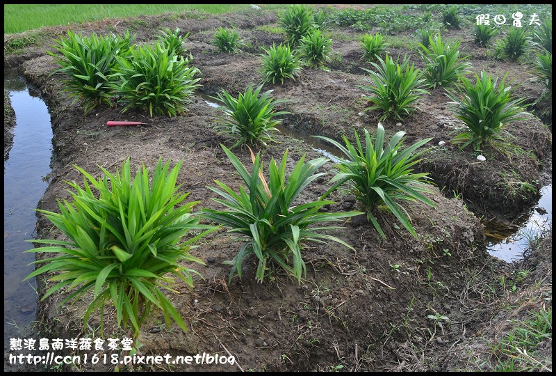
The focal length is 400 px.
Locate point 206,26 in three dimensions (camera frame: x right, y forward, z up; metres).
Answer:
(-2.10, 11.75, 4.72)

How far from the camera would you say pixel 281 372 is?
2.54 meters

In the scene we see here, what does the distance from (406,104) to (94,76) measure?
4.34 m

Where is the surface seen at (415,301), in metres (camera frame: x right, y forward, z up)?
(1.06, 3.09, -0.87)

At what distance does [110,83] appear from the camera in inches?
220

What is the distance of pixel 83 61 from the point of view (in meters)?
5.49

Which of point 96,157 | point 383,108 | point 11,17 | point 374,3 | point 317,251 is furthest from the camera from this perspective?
point 374,3

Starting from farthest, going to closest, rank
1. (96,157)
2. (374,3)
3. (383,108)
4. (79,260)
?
(374,3), (383,108), (96,157), (79,260)

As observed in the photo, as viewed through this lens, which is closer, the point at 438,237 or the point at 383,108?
the point at 438,237

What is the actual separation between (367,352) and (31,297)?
2.60m

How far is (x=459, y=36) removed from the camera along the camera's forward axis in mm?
9891

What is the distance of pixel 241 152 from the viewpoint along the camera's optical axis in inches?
189

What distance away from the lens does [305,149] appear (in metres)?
5.06

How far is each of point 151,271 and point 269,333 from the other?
883 mm

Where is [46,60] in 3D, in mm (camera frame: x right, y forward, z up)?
(-4832, 8406, 2667)

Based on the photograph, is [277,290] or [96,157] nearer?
[277,290]

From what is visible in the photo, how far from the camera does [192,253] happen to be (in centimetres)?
317

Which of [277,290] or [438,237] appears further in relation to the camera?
[438,237]

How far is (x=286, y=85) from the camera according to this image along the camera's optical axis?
6867 mm

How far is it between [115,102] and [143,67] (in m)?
1.02

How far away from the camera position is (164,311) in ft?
7.42

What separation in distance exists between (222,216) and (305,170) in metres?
0.70

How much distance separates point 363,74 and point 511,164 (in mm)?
3965
